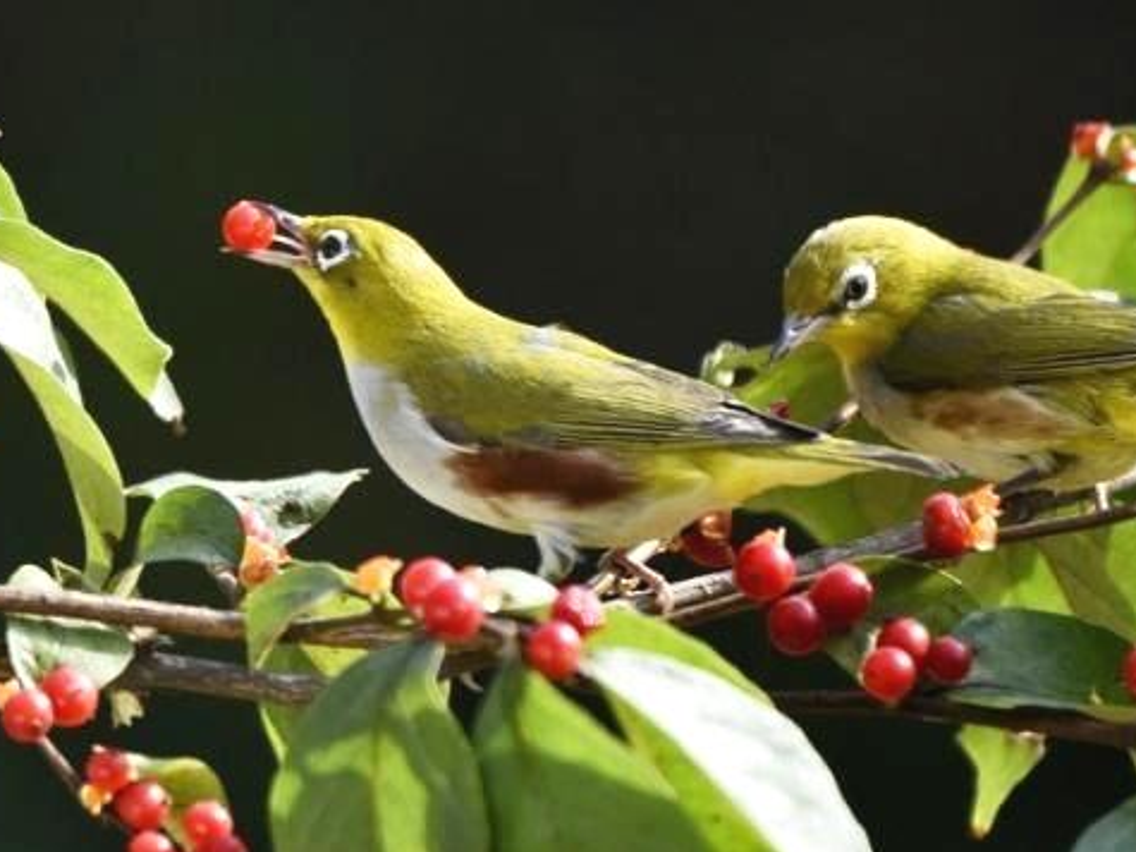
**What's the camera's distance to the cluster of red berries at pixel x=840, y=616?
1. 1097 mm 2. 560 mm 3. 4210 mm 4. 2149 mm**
2

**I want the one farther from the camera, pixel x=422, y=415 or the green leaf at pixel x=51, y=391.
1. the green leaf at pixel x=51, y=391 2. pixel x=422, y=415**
2

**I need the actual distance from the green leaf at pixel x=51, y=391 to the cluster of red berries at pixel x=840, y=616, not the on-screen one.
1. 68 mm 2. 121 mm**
2

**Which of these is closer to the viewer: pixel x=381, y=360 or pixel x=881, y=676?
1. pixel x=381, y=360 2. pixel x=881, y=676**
2

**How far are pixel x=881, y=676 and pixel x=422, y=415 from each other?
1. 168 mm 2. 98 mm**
1

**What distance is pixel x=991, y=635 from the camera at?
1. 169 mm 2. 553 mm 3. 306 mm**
2

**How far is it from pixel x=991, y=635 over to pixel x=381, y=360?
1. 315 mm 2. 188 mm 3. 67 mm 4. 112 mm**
2

